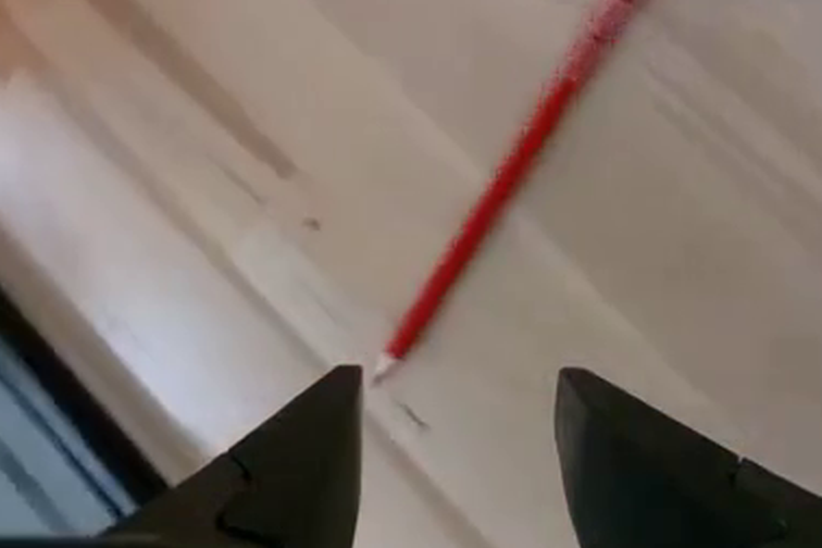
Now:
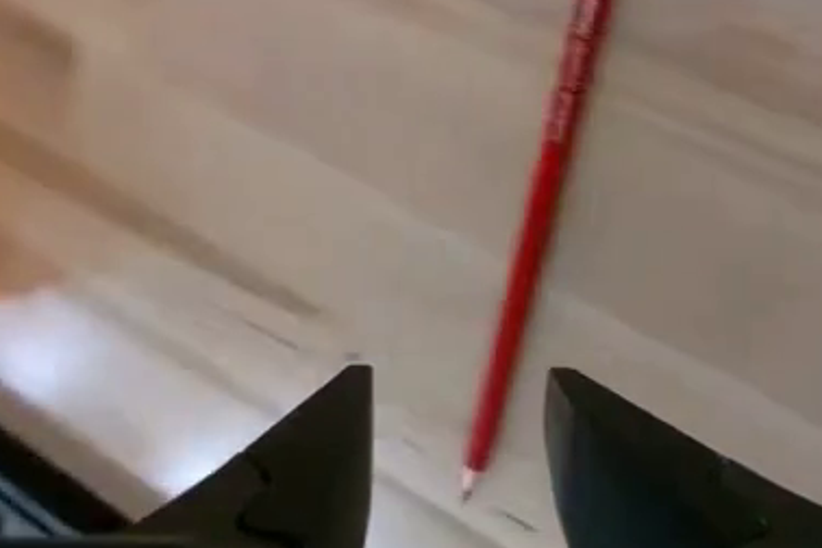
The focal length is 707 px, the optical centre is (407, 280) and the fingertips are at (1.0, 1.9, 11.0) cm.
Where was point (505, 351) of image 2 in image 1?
[457, 259]
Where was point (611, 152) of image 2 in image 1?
[610, 104]
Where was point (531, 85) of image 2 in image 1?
[561, 20]
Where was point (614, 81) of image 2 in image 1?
[634, 42]
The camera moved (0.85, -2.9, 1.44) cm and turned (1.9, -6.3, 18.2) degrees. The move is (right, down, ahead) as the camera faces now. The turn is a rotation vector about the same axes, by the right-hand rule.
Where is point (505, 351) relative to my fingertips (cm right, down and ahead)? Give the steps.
Match in image 1: (457, 259)
Lens distortion: small
Without the rotation = (457, 259) rotated by (-1.9, 6.3, -18.2) degrees = (529, 255)
Parallax in y = 255 - 351 = -96 px
Pixels from centre = 255 - 280 = -25 px
Depth = (focal length * move down - pixels from centre * move ahead) / parallax = (707 * (-2.9) - (-25) * 1.44) / (-96) = (-2050.3 - (-36)) / (-96) = -2014.3 / (-96) = 21.0 cm
Right of the camera = (x - centre x) * depth / focal length = (505 - 407) * 21.0 / 707 = 2.9 cm
Down from the camera = (y - centre y) * depth / focal length = (351 - 280) * 21.0 / 707 = 2.1 cm
Offset = (right, down, depth) - fingertips = (2.9, 2.1, 21.0) - (1.0, 1.9, 11.0) = (1.9, 0.2, 10.0) cm
If I closed now, would that point be between the fingertips? no
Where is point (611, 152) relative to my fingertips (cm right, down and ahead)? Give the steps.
Match in image 1: (610, 104)
Lens distortion: small
Without the rotation = (610, 104) rotated by (-1.9, 6.3, -18.2) degrees = (629, 55)
Parallax in y = 55 - 152 = -97 px
Pixels from centre = 55 - 280 = -225 px
Depth = (focal length * move down - pixels from centre * move ahead) / parallax = (707 * (-2.9) - (-225) * 1.44) / (-97) = (-2050.3 - (-324)) / (-97) = -1726.3 / (-97) = 17.8 cm
Right of the camera = (x - centre x) * depth / focal length = (611 - 407) * 17.8 / 707 = 5.1 cm
Down from the camera = (y - centre y) * depth / focal length = (152 - 280) * 17.8 / 707 = -3.2 cm
Offset = (right, down, depth) - fingertips = (5.1, -3.2, 17.8) - (1.0, 1.9, 11.0) = (4.1, -5.1, 6.8) cm
If I closed now, would that point be between the fingertips? no
